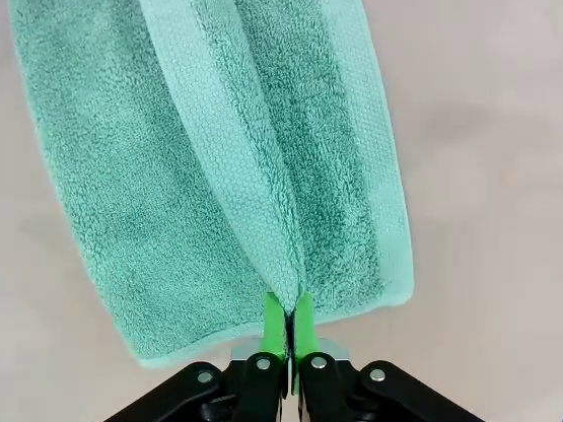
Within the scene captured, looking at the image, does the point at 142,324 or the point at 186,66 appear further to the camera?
the point at 142,324

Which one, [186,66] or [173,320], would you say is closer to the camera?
[186,66]

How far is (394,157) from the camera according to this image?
0.581 ft

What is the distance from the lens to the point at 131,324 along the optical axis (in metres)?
0.211

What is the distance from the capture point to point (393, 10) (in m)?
0.156

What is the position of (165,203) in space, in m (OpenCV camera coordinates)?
(-0.061, -0.004, 0.187)

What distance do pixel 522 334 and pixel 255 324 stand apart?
0.608ft

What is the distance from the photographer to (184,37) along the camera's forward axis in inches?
5.55

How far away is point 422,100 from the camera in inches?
6.65

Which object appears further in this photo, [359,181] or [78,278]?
[78,278]

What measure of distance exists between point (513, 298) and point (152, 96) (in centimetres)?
24.4

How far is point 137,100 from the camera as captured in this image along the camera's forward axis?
17.1 centimetres

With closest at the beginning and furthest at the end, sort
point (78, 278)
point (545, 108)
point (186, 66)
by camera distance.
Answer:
point (186, 66) < point (545, 108) < point (78, 278)

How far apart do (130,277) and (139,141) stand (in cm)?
8.0

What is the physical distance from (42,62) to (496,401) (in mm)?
389

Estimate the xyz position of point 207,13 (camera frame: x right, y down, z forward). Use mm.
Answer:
(-31, -85, 141)

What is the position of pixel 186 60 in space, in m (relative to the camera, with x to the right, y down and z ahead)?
(-0.040, -0.064, 0.143)

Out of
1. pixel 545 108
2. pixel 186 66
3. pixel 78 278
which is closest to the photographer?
pixel 186 66

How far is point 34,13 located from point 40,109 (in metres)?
0.059

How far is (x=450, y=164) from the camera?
17.8 cm

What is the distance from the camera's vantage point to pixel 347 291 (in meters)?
0.198

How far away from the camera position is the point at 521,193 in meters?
0.180

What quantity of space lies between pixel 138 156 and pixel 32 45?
0.098 meters
